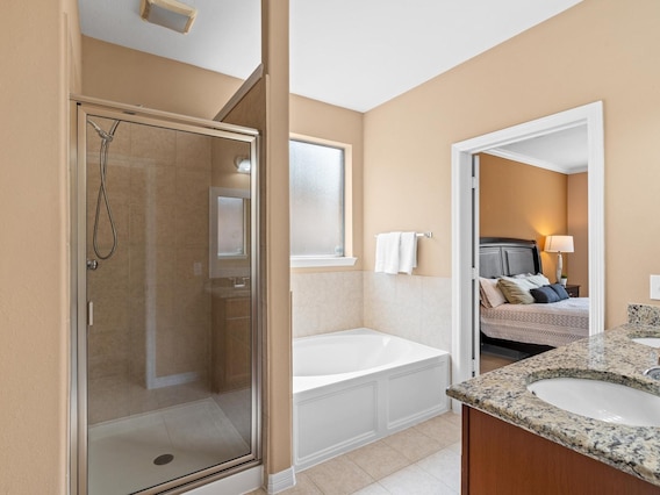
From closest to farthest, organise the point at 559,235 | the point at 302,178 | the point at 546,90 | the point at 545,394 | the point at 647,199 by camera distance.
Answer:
1. the point at 545,394
2. the point at 647,199
3. the point at 546,90
4. the point at 302,178
5. the point at 559,235

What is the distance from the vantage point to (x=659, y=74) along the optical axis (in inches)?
73.5

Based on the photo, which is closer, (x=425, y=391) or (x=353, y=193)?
(x=425, y=391)

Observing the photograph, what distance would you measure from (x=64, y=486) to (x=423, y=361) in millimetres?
2174

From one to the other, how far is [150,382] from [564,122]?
9.54ft

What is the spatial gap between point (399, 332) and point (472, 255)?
96 cm

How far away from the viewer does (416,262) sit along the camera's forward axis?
10.3ft

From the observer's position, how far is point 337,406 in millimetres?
2242

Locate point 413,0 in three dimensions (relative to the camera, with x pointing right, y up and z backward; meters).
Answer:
(0.48, 1.42, -2.11)

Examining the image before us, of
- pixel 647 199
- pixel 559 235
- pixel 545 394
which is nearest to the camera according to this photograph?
pixel 545 394

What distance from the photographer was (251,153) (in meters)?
1.95

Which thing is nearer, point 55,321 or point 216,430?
point 55,321

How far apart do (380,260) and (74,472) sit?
2546 millimetres

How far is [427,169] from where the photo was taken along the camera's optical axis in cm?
306

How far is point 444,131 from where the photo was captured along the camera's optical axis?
292 centimetres

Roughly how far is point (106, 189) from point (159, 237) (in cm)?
38

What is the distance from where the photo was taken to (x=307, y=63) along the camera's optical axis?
2.74 meters

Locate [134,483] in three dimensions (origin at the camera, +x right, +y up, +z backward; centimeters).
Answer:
(-93, -112, -168)

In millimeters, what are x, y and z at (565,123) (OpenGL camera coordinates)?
(1395, 736, -2214)

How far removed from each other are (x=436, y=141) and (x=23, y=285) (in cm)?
280

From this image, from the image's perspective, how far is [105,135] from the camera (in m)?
1.66

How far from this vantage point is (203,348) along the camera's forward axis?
2207 mm

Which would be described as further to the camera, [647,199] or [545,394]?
[647,199]
